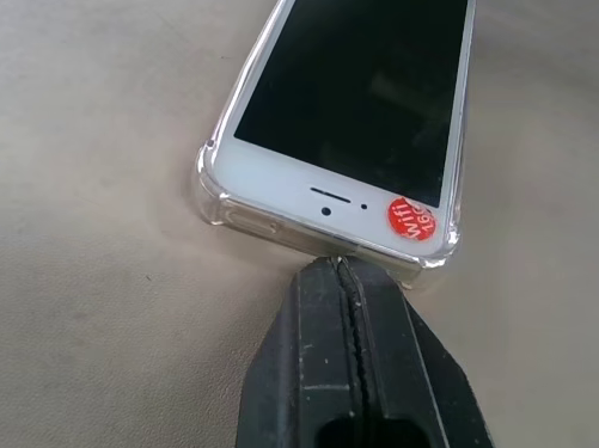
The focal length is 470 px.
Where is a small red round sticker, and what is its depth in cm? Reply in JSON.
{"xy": [411, 219], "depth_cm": 10.6}
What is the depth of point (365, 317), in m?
0.069
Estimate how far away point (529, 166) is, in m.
0.132
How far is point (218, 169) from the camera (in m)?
0.098
